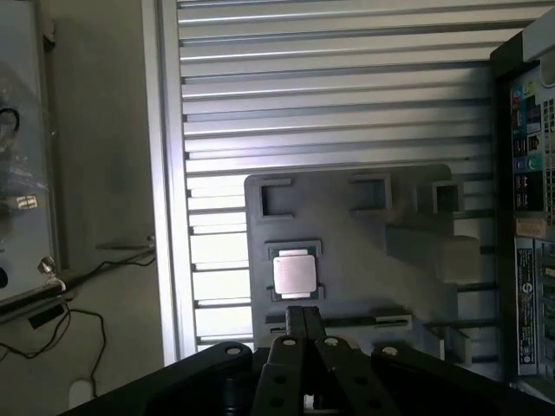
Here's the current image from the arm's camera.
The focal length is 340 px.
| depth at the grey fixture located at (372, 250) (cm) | 35.4 |
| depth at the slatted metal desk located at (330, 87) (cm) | 35.7 |
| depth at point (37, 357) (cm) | 122.2 |
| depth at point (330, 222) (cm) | 35.4 |
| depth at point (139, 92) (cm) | 118.8 |
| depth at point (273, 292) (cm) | 34.5 |
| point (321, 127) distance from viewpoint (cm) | 35.8 |
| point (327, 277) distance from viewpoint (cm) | 35.5 |
